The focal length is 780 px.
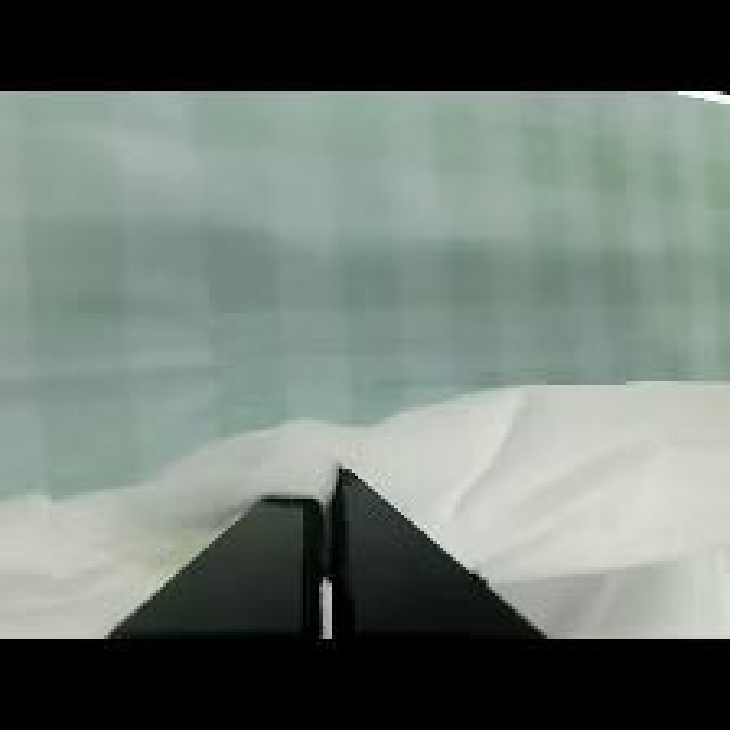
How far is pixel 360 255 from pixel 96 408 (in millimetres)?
165

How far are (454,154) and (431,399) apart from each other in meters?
0.15

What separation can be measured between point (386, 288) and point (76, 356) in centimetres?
17.4

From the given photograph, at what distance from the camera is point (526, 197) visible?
0.50 metres

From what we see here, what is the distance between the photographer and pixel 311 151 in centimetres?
40.4

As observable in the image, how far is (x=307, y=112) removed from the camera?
40.5cm

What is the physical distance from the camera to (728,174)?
659mm

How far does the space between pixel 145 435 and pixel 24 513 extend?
0.190ft

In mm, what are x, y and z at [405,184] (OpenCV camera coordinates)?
(37, -110, 443)

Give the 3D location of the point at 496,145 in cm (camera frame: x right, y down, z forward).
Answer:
(9.8, -14.6, 49.2)

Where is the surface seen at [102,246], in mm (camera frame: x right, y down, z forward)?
(-102, -56, 335)

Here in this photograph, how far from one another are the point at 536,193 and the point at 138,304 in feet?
0.94

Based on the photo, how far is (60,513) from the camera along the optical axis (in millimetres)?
316

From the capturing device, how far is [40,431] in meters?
0.31

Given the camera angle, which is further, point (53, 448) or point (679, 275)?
point (679, 275)

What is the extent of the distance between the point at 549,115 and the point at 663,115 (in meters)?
0.14

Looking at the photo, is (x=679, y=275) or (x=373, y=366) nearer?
(x=373, y=366)

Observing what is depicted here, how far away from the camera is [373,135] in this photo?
43.0 cm

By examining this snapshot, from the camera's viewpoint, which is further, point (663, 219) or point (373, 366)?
point (663, 219)

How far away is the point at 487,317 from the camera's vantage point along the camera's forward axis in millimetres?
473

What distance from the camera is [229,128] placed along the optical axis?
37.6 centimetres
